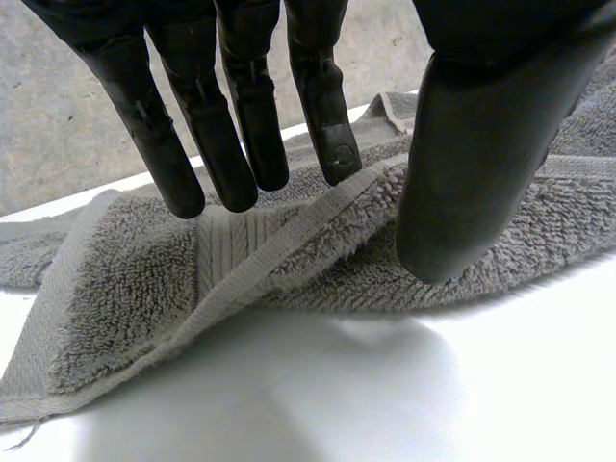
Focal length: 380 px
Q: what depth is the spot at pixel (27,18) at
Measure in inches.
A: 18.6 in
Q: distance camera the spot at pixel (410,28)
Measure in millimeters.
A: 797 mm
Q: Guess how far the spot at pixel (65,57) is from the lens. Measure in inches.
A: 19.7 in
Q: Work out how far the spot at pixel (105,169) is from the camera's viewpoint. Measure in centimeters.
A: 55.6 cm
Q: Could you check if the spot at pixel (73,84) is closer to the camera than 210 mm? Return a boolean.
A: false
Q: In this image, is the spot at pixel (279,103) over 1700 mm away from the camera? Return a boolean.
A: false
